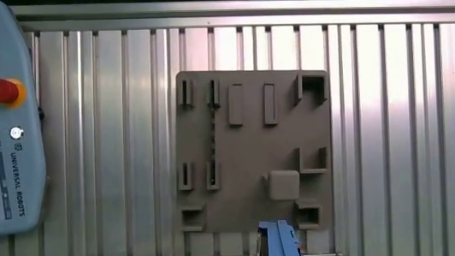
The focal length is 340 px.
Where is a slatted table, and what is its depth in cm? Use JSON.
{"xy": [434, 139], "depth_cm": 46.8}
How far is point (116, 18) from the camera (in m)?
0.460
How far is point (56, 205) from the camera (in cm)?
45.2
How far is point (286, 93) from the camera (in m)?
0.454
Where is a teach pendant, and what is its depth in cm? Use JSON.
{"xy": [10, 123], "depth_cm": 41.4}
